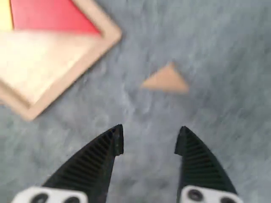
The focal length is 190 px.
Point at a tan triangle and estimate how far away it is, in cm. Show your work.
Position in the image: (166, 79)
Edge pixels: (164, 90), (168, 63)
Apparent size = √((168 − 164)² + (90 − 63)²) = 27 px
Physical size ≈ 2.7 cm
Distance from the camera = focal length × physical size / apparent size = 190 × 2.7 / 27 = 19.0 cm
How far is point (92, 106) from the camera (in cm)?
19.0
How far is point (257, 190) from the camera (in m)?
0.247
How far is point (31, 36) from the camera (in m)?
0.162
